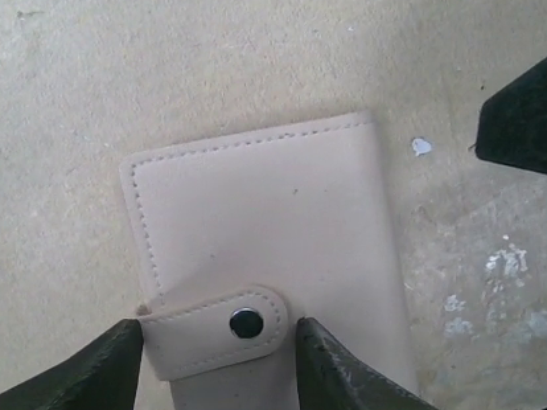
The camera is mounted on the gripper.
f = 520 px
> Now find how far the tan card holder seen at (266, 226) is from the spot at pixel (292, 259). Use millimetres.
12 millimetres
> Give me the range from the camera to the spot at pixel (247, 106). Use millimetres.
Close to 157 millimetres.
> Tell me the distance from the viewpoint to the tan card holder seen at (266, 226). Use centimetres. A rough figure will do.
The depth is 14 centimetres.
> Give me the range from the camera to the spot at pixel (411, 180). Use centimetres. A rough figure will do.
16 centimetres from the camera.
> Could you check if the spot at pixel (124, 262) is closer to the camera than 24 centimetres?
yes
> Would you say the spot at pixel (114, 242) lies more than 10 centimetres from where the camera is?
yes
